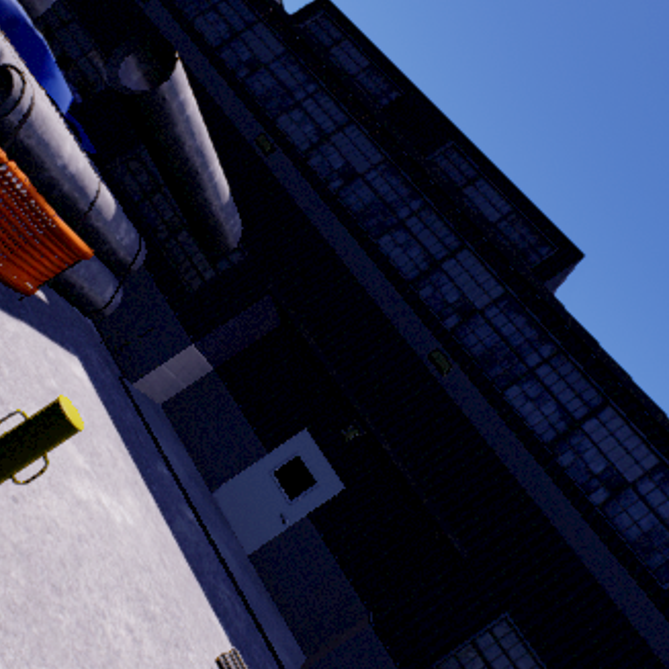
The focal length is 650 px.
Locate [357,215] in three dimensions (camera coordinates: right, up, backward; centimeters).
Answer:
(40, 257, -1404)

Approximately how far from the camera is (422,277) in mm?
13558

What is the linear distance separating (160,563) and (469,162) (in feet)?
43.8

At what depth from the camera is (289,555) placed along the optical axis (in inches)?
545

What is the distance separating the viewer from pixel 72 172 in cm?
1005

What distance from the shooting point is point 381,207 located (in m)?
14.1

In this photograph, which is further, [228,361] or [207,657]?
[228,361]

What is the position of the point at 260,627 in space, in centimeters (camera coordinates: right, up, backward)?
(-130, -481, -1113)

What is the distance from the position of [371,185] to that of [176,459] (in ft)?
23.2

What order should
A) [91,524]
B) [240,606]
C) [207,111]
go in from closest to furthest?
[91,524] < [240,606] < [207,111]

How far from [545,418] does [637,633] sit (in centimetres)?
353

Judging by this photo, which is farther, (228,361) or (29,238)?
(228,361)

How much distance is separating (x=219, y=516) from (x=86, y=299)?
17.1 feet

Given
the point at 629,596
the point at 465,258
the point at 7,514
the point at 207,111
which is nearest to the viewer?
the point at 7,514

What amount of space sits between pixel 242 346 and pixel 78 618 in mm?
10031

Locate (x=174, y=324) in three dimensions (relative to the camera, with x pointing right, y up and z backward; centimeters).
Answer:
(-337, 24, -1331)

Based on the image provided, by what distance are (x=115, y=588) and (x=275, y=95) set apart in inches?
472

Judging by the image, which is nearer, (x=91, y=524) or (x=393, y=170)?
(x=91, y=524)

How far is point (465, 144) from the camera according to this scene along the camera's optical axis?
1770 cm

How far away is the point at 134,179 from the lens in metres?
14.6

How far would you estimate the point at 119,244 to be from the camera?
40.6ft

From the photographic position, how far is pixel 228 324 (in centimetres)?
1343

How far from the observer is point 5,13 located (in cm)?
1028
